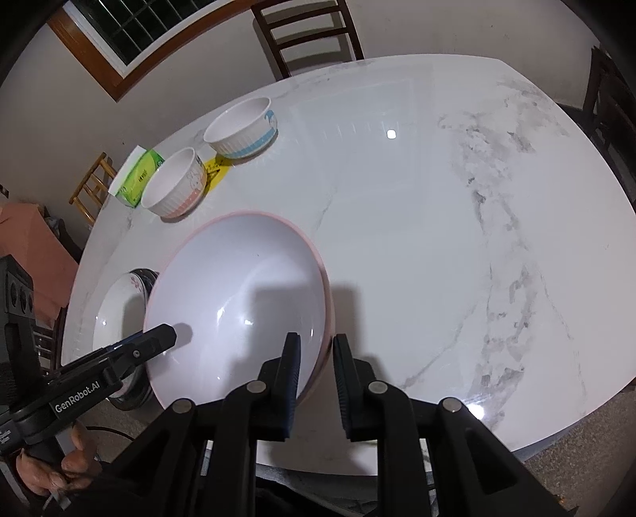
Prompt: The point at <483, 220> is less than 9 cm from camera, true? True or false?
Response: false

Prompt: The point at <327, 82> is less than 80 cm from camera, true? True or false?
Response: true

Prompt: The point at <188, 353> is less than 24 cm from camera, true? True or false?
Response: true

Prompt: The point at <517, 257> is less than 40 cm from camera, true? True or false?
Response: true

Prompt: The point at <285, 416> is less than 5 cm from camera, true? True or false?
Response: false

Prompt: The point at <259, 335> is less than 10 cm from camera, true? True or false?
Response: false

